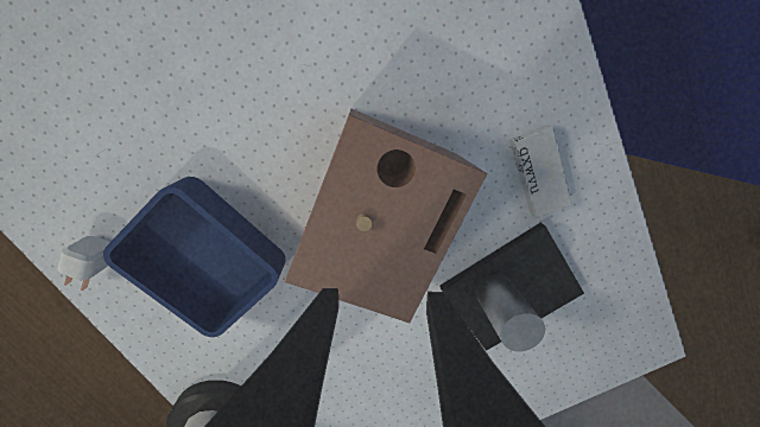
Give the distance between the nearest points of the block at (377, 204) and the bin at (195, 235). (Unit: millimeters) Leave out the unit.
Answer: 20
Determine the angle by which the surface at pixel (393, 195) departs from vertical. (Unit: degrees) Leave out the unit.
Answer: 90
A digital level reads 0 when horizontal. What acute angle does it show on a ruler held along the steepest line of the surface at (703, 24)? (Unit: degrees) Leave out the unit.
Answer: 90
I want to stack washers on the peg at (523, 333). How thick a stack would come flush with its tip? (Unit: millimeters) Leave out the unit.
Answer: 63
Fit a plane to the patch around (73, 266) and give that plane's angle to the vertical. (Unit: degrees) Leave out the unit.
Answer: 89
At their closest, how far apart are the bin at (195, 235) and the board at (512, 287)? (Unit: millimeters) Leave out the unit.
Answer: 146
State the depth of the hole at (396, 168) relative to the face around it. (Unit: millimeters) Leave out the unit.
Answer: 33
